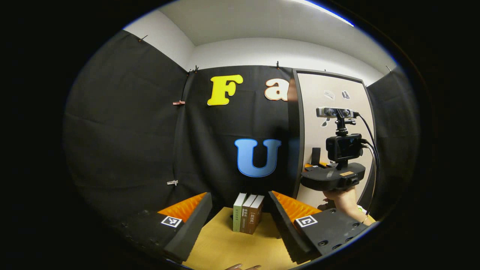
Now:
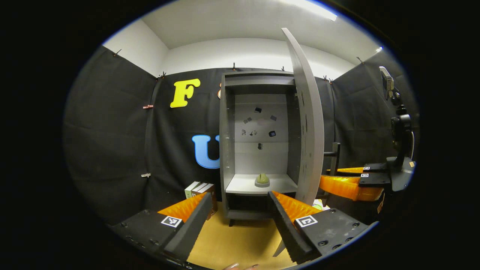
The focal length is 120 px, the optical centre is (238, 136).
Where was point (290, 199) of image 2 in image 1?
on the gripper
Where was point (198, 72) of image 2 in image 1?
[239, 68]
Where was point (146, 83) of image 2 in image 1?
[177, 75]
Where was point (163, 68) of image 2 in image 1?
[194, 63]
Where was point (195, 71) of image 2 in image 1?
[234, 67]
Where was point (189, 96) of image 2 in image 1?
[230, 93]
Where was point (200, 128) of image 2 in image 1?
[245, 131]
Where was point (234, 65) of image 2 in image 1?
[277, 64]
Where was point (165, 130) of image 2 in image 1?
[201, 131]
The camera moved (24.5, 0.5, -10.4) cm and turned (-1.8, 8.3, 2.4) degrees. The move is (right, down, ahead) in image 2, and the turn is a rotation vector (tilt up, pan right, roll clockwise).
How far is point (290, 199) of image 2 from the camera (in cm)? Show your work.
Match in image 1: it moves with the camera, so can't triangulate
Depth ≈ 11.1 cm
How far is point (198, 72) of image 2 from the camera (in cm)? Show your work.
Match in image 1: (239, 68)
Lens distortion: too large to triangulate
Depth ≈ 100.6 cm
